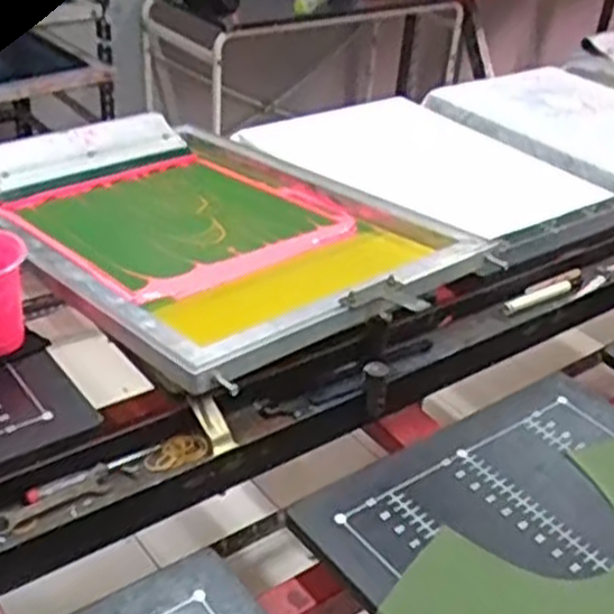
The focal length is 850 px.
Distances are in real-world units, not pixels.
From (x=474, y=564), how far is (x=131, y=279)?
1.657ft

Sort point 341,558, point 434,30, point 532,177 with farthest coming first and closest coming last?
1. point 434,30
2. point 532,177
3. point 341,558

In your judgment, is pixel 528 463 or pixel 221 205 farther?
pixel 221 205

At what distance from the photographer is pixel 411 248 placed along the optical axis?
106.6cm

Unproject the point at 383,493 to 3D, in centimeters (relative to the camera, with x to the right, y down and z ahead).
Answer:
(7.2, 17.6, 79.3)

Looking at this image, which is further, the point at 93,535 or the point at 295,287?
the point at 295,287

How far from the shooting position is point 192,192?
1.224 metres

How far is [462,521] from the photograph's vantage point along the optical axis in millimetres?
763

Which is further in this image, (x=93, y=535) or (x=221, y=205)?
(x=221, y=205)

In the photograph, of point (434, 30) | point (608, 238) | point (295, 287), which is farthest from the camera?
point (434, 30)

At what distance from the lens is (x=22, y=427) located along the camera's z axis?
82.8cm

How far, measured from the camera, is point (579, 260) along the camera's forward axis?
116.2cm

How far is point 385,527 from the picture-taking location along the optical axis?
2.455ft

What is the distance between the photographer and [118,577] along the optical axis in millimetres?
1633

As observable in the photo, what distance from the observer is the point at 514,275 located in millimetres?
1135

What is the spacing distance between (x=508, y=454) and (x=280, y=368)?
244 mm

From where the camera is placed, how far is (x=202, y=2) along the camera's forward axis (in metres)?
2.295

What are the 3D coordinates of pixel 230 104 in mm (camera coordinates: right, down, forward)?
(-232, -608, 2595)

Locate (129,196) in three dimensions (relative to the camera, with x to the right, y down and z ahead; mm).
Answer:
(-249, -154, 1200)

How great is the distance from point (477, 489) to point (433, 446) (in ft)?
0.208

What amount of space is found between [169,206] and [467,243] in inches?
16.31

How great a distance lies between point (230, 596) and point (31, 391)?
12.93 inches

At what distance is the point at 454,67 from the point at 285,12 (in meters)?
0.574
